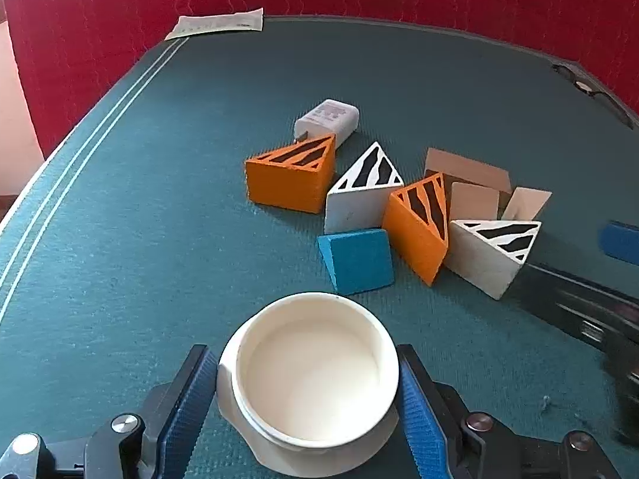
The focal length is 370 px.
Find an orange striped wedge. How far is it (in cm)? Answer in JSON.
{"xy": [291, 181], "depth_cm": 18.9}
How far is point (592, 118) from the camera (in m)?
0.335
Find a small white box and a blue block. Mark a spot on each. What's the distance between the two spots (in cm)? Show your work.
Small white box: pixel (326, 119), depth ≈ 23.0 cm
Blue block: pixel (356, 257), depth ≈ 16.7 cm
Gap in the image plane ≈ 9.2 cm
Depth gap = 23.0 - 16.7 = 6.3 cm
Straight-line distance = √(gap in the image plane² + depth gap²) = √(9.2² + 6.3²) = 11.2 cm
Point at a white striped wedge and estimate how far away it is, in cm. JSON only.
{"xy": [362, 196], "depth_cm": 17.5}
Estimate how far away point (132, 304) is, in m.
0.163
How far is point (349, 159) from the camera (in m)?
0.236
